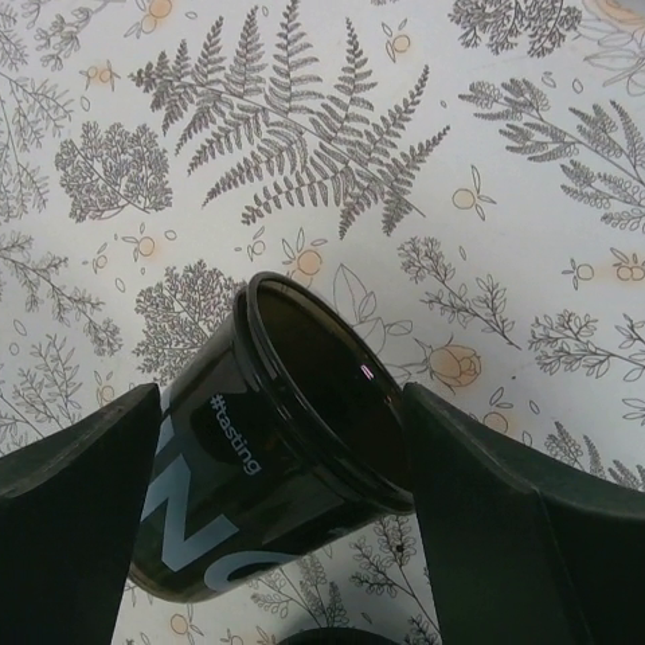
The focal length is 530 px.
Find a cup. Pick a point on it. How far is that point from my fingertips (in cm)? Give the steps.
Where the fingertips would meet: pixel (279, 396), depth ≈ 14.9 cm
Cup: pixel (281, 450), depth ≈ 13.5 cm
Forward = object depth - fingertip depth = 13.5 - 14.9 = -1.4 cm
Right of the fingertips ≈ 0.1 cm
Down from the fingertips ≈ 1.2 cm
Straight-line distance = √(forward² + right² + down²) = √((-1.4)² + 0.1² + 1.2²) = 1.8 cm
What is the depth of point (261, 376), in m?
0.14
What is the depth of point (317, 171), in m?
0.23
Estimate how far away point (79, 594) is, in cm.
9.4
